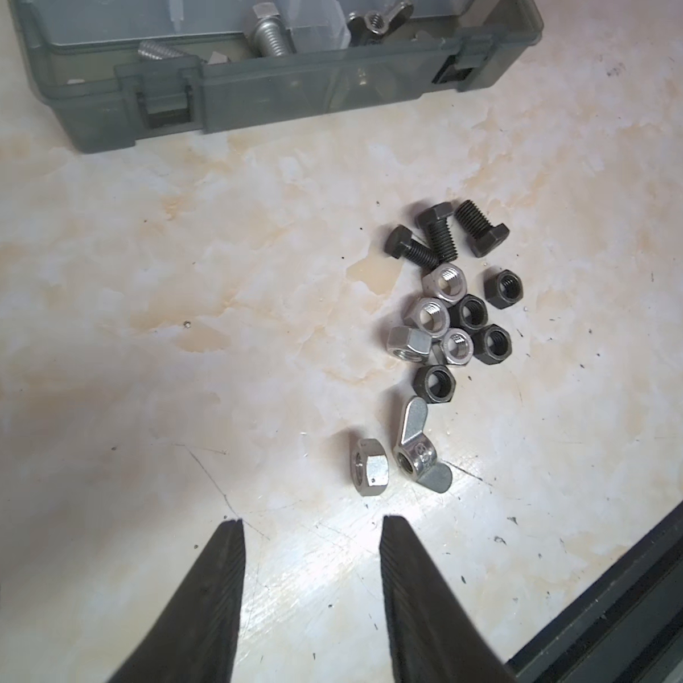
Q1. Check whether the silver wing nut at pixel (416, 456) sits less than 16 cm away from the jaw tips.
A1. Yes.

